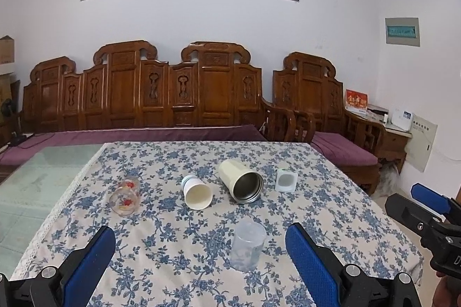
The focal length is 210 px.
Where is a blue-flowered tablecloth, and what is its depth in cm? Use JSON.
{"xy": [167, 278], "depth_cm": 34.3}
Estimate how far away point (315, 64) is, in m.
1.47
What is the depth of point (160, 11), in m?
1.31
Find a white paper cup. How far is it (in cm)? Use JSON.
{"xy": [197, 191], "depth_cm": 51.7}
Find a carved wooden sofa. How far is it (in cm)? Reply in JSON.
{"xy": [146, 93], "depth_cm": 150.1}
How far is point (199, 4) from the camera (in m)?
1.30
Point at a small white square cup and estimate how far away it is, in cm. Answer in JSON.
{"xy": [286, 181], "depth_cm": 59.7}
